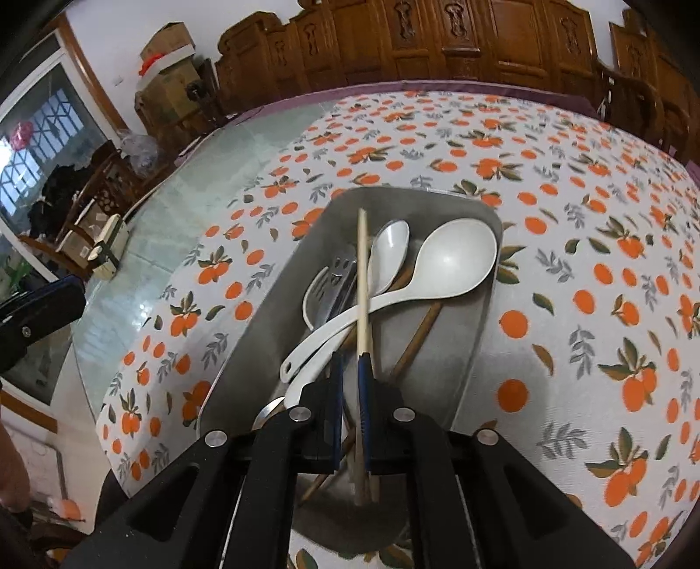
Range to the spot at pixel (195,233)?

14.2 inches

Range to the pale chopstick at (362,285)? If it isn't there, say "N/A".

6.7 inches

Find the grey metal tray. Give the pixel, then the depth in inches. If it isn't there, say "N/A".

(464,377), 6.0 inches

